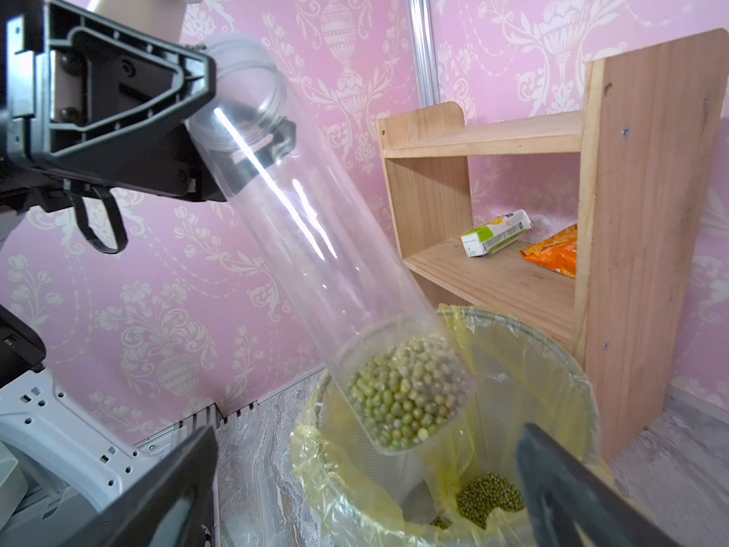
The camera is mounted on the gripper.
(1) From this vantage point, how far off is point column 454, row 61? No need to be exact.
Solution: 695 millimetres
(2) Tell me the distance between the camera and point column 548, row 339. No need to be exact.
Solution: 290 millimetres
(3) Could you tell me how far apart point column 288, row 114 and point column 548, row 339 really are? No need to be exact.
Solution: 286 millimetres
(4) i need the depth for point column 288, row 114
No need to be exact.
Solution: 139 millimetres
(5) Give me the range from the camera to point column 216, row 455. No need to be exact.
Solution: 100 millimetres
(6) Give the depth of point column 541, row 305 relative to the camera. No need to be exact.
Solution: 429 millimetres
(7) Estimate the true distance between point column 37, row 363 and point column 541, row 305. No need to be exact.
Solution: 636 millimetres
